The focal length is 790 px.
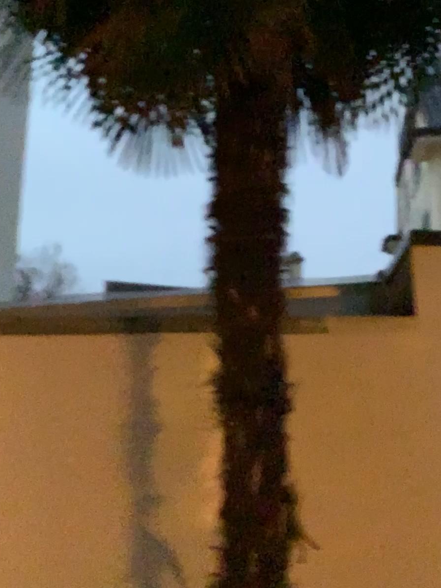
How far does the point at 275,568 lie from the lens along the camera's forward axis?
2933mm

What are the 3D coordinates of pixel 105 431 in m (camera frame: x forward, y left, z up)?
(3.76, 0.53, -0.64)

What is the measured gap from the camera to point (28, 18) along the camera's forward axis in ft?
11.6

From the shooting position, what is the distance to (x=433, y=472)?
372cm

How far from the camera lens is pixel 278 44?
10.2 ft

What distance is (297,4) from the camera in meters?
2.91

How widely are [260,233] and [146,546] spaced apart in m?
1.51

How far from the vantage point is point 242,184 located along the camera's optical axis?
10.8ft

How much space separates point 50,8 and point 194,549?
2.45m

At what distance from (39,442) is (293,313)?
1.35 m

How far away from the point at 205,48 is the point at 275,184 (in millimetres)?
639

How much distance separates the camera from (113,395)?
381cm

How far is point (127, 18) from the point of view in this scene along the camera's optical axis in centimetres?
317

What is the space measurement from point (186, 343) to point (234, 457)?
962mm

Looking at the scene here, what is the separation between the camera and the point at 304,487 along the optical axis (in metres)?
3.72

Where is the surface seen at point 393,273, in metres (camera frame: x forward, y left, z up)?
(4.03, -0.89, 0.11)

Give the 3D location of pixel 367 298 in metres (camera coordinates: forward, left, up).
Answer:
(3.94, -0.74, -0.03)
